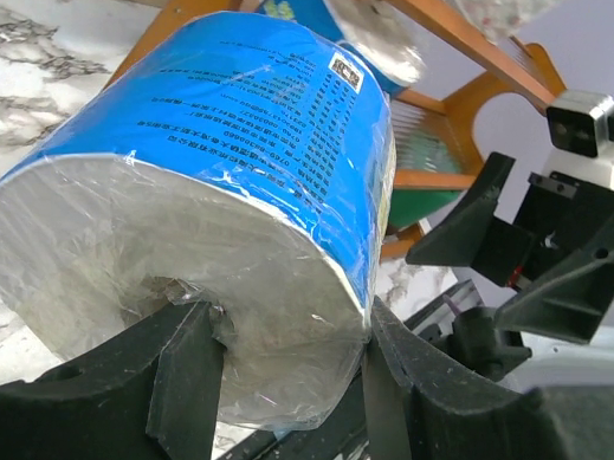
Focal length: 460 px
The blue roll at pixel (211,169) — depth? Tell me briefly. From the lens, the blue roll at pixel (211,169) is about 9.9 centimeters away.
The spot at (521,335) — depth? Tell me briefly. From the lens, the spot at (521,335) is about 54.6 centimeters away.
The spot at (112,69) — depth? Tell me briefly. From the lens, the spot at (112,69) is about 47.7 centimeters away.
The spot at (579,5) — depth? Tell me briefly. From the lens, the spot at (579,5) is about 69.6 centimeters away.
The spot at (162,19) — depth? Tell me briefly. From the lens, the spot at (162,19) is about 33.6 centimeters away.
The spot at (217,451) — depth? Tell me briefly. From the lens, the spot at (217,451) is about 10.4 centimeters away.
